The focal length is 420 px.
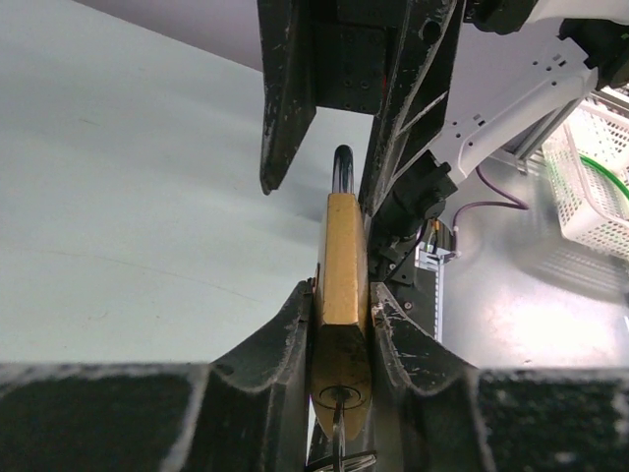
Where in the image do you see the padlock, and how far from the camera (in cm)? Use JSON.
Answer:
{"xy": [341, 260], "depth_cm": 11.3}

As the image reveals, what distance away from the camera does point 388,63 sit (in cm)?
21.3

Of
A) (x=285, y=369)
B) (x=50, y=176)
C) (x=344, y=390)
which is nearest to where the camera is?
(x=285, y=369)

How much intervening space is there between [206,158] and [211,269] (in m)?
0.181

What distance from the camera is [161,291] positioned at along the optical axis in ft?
1.599

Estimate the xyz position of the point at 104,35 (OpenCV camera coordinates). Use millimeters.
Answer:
(-335, -321, 705)

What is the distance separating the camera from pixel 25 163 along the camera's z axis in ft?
1.758

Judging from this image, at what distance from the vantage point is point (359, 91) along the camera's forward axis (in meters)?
0.229

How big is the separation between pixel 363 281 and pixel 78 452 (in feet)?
0.293

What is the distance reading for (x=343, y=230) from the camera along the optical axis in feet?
0.398

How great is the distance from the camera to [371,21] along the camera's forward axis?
200mm

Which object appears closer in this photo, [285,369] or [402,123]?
[285,369]

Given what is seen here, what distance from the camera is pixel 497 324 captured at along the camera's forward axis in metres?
0.578

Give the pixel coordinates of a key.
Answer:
(340, 433)

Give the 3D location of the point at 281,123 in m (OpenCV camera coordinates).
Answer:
(-0.015, -0.052, 0.196)

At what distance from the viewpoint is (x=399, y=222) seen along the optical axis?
1.800 ft

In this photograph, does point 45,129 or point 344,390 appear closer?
point 344,390

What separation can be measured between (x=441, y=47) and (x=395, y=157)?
0.053m

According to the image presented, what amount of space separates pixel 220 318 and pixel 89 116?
0.346m
